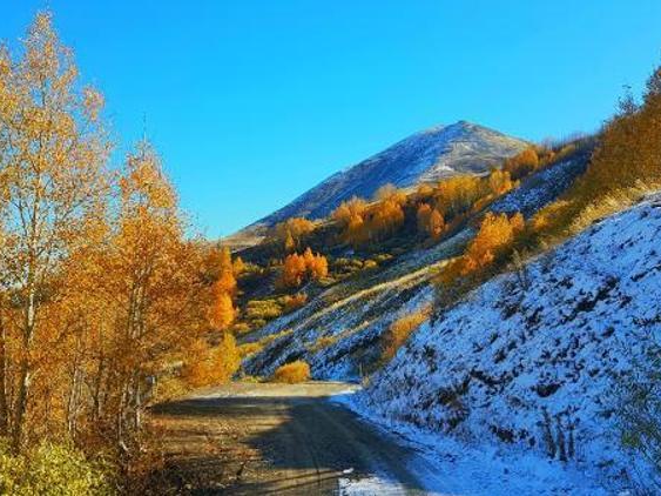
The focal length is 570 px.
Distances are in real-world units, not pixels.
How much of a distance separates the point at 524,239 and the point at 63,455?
33.2 m

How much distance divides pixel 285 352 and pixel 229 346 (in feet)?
96.3

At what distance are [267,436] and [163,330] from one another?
772 cm

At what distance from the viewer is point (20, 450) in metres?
13.5

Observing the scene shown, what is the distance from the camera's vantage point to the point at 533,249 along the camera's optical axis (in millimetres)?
30052

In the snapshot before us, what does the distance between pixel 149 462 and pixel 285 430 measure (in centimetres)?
888

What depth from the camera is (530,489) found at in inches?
573

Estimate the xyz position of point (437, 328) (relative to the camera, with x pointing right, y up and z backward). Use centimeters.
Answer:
(543, -408, -2875)

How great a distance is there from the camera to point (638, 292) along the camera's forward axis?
1765 centimetres

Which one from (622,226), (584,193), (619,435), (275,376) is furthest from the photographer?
(275,376)

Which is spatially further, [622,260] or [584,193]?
[584,193]

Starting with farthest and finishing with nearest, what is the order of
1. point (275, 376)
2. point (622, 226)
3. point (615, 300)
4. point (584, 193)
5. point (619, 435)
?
point (275, 376)
point (584, 193)
point (622, 226)
point (615, 300)
point (619, 435)

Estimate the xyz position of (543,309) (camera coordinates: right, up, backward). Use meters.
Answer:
(8.08, -2.34, -21.45)

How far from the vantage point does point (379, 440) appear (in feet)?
73.9

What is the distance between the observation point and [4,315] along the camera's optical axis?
46.9 feet

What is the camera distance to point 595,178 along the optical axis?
144ft

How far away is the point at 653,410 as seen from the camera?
1322 centimetres

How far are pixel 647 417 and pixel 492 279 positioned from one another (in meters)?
15.7

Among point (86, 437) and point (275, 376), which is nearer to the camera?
point (86, 437)

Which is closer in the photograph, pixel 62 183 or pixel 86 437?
pixel 62 183

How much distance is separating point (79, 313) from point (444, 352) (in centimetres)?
1552

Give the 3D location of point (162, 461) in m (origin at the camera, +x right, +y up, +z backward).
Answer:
(-5.49, -6.98, -18.68)

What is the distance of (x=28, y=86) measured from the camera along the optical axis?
609 inches
